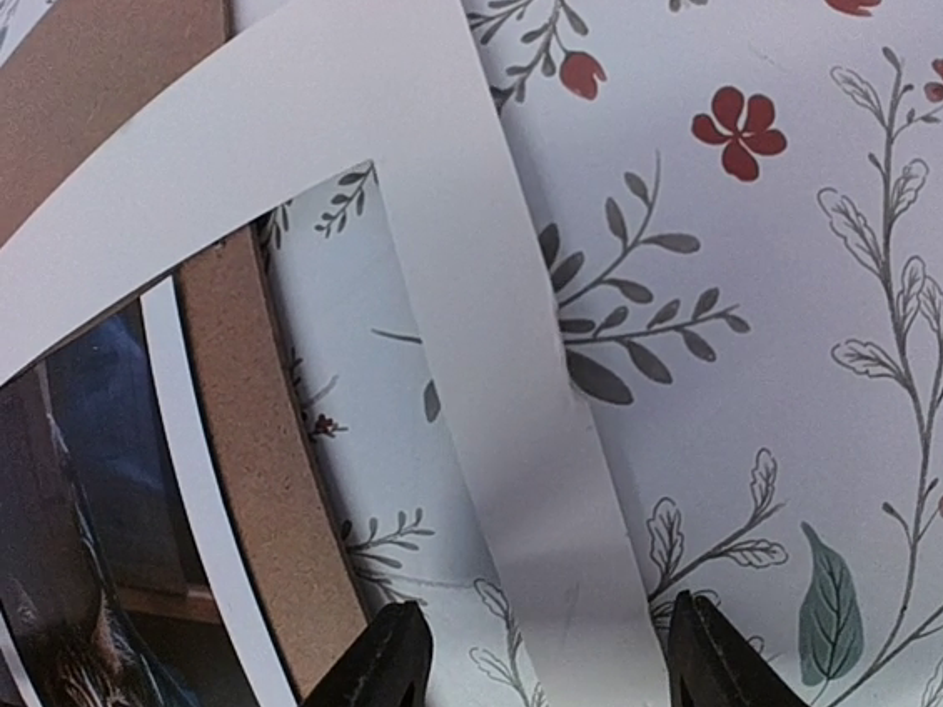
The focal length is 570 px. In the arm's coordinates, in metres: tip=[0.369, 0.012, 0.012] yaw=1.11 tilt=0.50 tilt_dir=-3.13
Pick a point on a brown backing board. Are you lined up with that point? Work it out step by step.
Brown backing board: pixel (142, 15)
Going straight down, the gripper lands at: (553, 610)
Offset right in the image ≈ -0.124 m
Offset up in the image ≈ 0.154 m
Image right, in the arm's axes = (cos(yaw), sin(yaw)) = (cos(1.11), sin(1.11)) = (0.445, 0.896)
Image up, in the arm's axes = (-sin(yaw), cos(yaw)) = (-0.896, 0.445)
Move = offset right × image right + offset up × image up = -0.124 × (0.445, 0.896) + 0.154 × (-0.896, 0.445) = (-0.193, -0.043) m
New position = tip + move = (0.369, 0.012) + (-0.193, -0.043) = (0.176, -0.031) m
Length of the move = √((-0.193)² + (-0.043)²) = 0.198 m
Lined up (within 0.02 m)? 0.198 ≥ 0.02, so no
